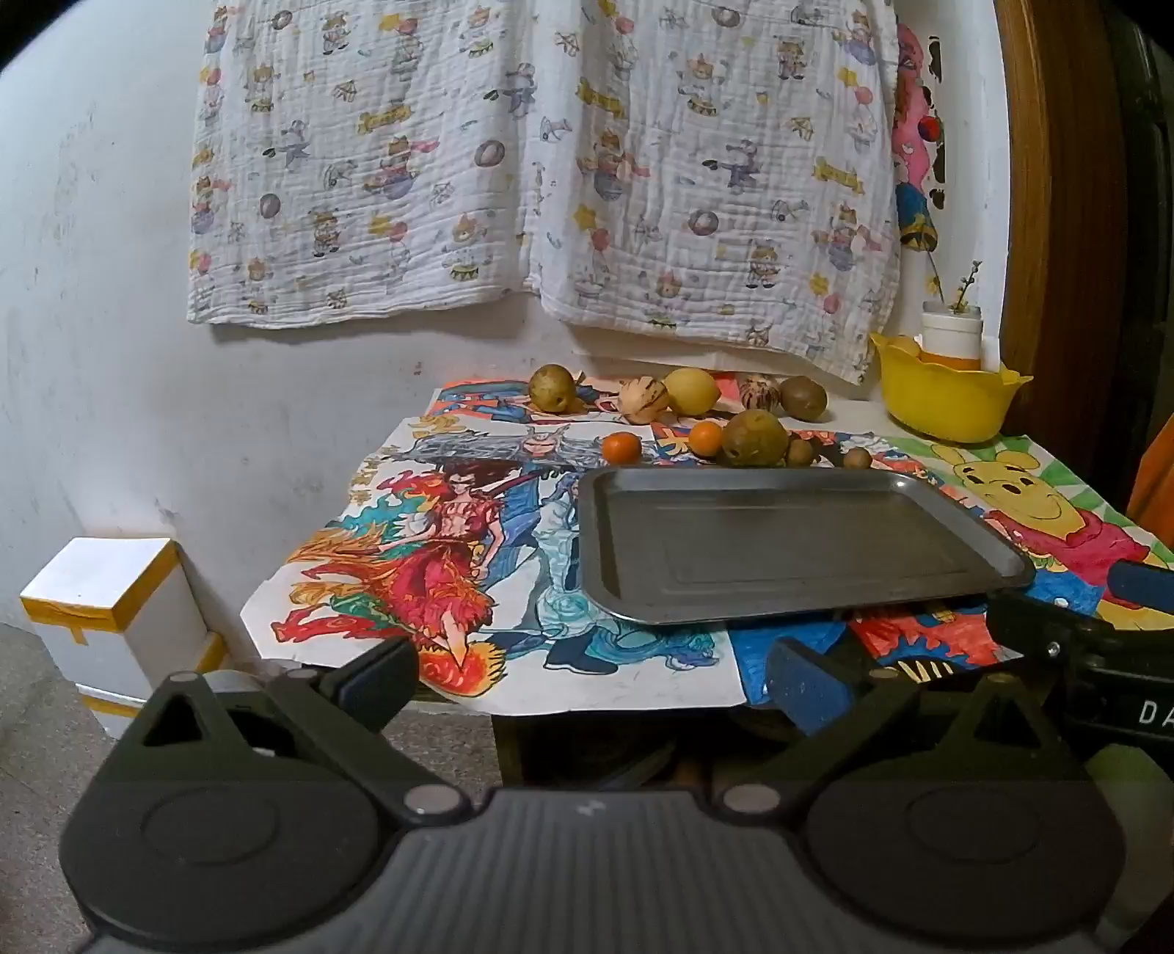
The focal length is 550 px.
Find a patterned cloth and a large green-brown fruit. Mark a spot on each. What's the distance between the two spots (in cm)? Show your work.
Patterned cloth: pixel (682, 166), depth ≈ 54.2 cm
Large green-brown fruit: pixel (752, 439), depth ≈ 42.7 cm
Offset across the image ≈ 34.5 cm
Depth offset = 54.2 - 42.7 = 11.5 cm
Distance = sqrt(offset across the image^2 + depth offset^2) = sqrt(34.5^2 + 11.5^2) = 36.4 cm
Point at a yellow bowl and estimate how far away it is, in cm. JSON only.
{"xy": [952, 405], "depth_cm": 51.2}
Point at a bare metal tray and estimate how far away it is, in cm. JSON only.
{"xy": [679, 544], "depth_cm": 35.3}
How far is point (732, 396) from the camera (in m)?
0.66
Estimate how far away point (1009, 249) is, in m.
0.52
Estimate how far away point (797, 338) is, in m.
0.63
